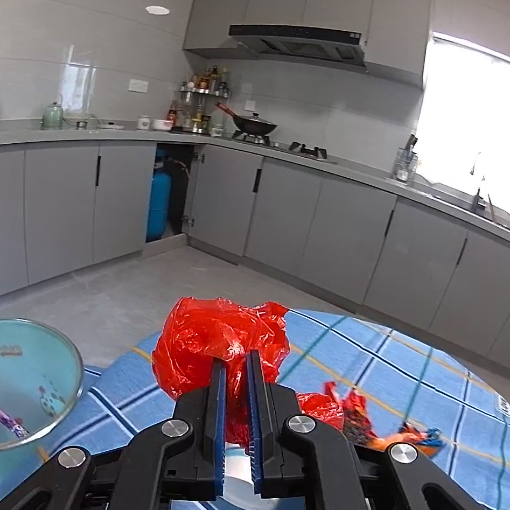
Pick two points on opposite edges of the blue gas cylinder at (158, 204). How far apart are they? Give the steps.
Real size: about 45.1 cm
Edges: (155, 239), (162, 171)
Size in the image = sqrt((162 - 155)^2 + (239 - 171)^2) = 68 px
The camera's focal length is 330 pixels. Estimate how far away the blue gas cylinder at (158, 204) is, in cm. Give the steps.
Depth = focal length * real size / size in the image = 330 * 45.1 / 68 = 218.9 cm
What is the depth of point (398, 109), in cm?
185.3
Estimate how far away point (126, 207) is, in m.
1.737
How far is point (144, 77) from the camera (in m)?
2.044
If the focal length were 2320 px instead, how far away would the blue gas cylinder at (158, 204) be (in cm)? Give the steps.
Depth = focal length * real size / size in the image = 2320 * 45.1 / 68 = 1538.7 cm
